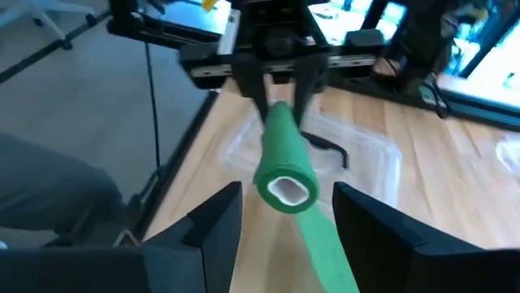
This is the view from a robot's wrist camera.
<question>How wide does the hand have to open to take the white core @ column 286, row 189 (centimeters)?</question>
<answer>1.9 cm.</answer>
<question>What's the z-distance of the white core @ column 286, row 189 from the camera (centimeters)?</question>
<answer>14.1 cm.</answer>
